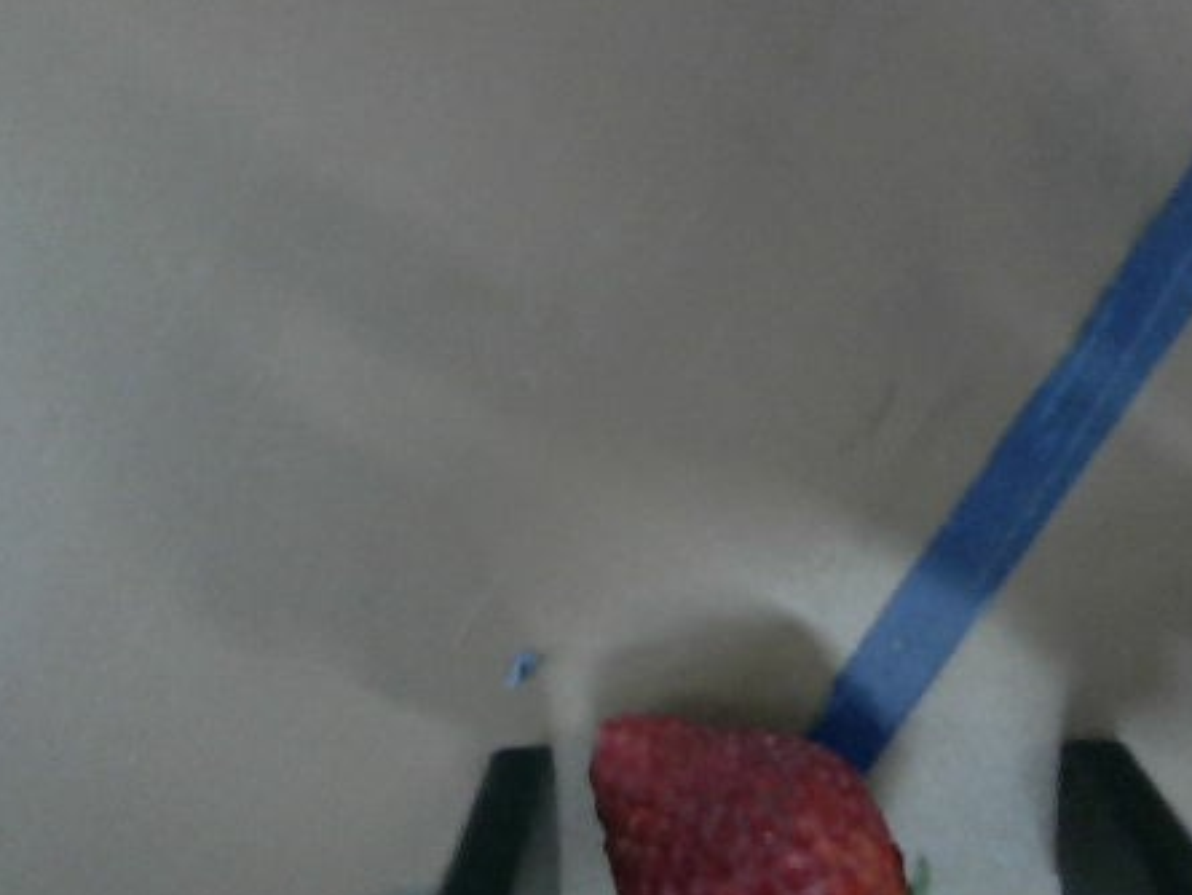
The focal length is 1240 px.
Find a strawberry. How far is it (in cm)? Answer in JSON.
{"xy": [756, 864], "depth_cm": 12.6}
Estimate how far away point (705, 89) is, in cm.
13.7
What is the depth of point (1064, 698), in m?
0.148
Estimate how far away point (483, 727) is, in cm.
15.0
